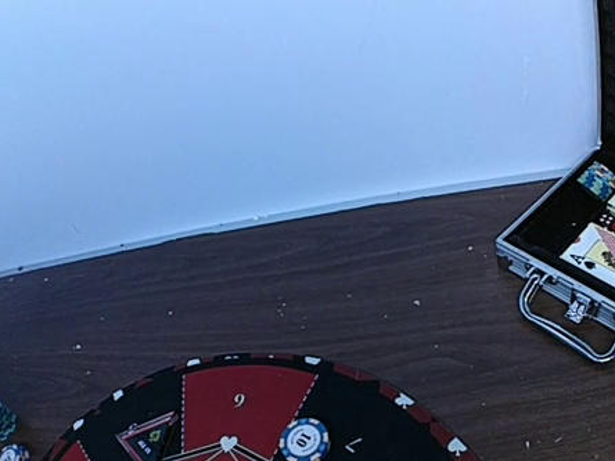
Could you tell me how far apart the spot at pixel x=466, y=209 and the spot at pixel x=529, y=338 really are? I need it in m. ~0.188 metres
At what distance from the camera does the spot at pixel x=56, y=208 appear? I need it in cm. ~67.5 centimetres
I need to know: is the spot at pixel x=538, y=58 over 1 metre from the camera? no
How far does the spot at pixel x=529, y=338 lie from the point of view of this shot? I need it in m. ~0.359 metres
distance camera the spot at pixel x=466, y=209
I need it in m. ~0.508 metres
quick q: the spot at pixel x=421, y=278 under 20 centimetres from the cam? no
